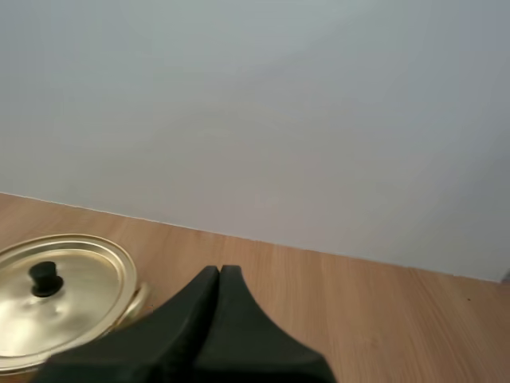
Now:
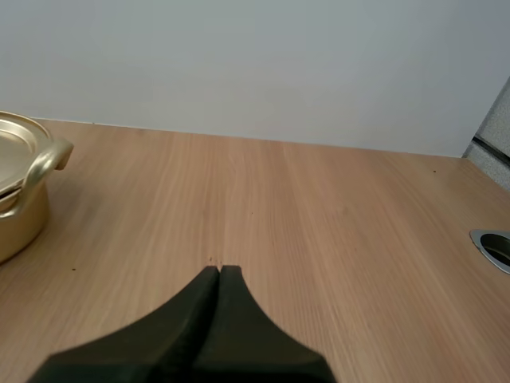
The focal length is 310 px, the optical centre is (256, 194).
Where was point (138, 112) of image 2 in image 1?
[198, 216]
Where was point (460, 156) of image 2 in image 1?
[498, 281]
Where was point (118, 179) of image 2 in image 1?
[177, 288]
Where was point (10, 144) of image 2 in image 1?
[105, 270]
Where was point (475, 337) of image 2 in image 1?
out of view
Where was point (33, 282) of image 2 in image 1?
out of view
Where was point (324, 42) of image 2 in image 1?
[366, 179]
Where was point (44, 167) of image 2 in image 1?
[133, 313]
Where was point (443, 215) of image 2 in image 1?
[473, 358]
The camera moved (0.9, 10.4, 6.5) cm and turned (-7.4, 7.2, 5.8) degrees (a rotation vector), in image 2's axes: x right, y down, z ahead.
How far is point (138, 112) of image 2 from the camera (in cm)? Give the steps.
Match in image 1: (198, 216)
Lens distortion: small
Corrected for the turn = (198, 216) rotated by (7.4, -7.2, -5.8) degrees = (157, 184)
Disparity in y = 184 - 112 = 72 px
Pixels from centre = 184 - 194 = -10 px
Depth = (focal length × move down - pixels from centre × move ahead) / disparity = (310 × 10.4 - (-10) × 6.5) / 72 = (3224 - (-65)) / 72 = 3289 / 72 = 45.7 cm
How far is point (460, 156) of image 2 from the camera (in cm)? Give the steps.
Match in image 1: (498, 281)
Lens distortion: small
Corrected for the turn = (498, 281) rotated by (7.4, -7.2, -5.8) degrees = (441, 214)
Disparity in y = 214 - 156 = 58 px
Pixels from centre = 214 - 194 = 20 px
Depth = (focal length × move down - pixels from centre × move ahead) / disparity = (310 × 10.4 - 20 × 6.5) / 58 = (3224 - 130) / 58 = 3094 / 58 = 53.3 cm
